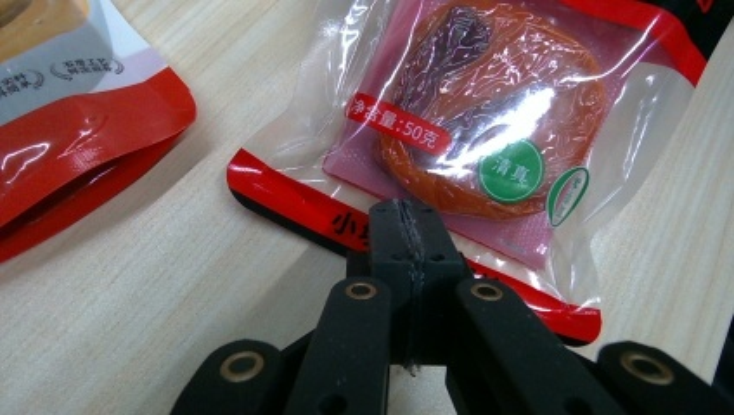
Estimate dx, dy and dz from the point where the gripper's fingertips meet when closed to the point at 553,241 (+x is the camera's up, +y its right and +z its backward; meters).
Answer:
(-0.003, 0.049, -0.004)

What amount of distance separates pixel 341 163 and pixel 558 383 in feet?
0.27

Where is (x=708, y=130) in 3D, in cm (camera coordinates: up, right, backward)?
(3.0, 13.3, -14.5)

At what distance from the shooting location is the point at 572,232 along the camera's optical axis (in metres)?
0.12

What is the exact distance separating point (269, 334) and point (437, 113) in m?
0.08

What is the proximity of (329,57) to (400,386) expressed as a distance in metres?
0.11

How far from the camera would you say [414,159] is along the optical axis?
0.10 metres

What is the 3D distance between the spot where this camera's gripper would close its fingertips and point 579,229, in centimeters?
6.2

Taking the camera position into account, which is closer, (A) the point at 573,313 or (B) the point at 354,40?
(A) the point at 573,313

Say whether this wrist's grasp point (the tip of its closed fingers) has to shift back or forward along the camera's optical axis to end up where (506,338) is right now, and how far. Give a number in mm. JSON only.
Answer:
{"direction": "back", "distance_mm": 59}

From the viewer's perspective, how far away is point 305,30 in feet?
0.43

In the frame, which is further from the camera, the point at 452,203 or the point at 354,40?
the point at 354,40

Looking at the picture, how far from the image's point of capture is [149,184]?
0.11m

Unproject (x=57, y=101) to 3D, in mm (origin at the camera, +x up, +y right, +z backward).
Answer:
(27, -77, -93)

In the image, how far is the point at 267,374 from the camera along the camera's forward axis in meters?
0.05

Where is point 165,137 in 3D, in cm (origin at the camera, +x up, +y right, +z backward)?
(1.9, -5.5, -10.1)

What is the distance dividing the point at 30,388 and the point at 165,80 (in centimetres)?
8.7

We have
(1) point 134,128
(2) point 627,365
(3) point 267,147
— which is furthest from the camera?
(3) point 267,147

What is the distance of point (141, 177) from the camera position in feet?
0.36

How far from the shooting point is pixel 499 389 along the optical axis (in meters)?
0.05

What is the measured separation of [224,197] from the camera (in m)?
0.11

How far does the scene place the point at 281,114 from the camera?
4.80 inches

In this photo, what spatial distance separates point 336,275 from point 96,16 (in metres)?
0.11

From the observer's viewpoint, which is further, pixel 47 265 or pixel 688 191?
pixel 688 191

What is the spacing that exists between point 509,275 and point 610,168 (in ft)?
0.20

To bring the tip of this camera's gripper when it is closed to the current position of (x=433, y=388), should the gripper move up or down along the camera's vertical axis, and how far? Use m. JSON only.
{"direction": "down", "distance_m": 0.043}

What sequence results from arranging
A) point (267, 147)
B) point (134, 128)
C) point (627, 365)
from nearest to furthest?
point (627, 365), point (134, 128), point (267, 147)
